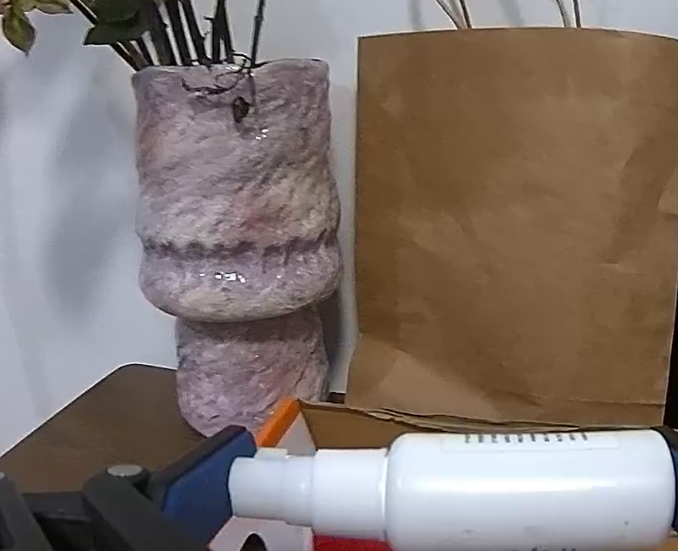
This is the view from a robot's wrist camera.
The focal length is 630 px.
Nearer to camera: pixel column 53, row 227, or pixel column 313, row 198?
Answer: That's pixel column 313, row 198.
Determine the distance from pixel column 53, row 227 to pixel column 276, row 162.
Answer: 315 mm
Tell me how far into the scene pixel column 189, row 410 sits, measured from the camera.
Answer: Pixel column 189, row 410 sits about 413 mm away.
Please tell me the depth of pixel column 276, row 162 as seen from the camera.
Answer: That's 343 mm.
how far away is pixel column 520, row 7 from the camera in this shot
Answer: Roughly 370 mm from the viewpoint.
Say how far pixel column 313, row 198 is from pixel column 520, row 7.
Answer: roughly 182 mm
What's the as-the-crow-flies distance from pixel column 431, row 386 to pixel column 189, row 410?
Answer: Roughly 163 mm.
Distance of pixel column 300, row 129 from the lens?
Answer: I'd estimate 350 mm.
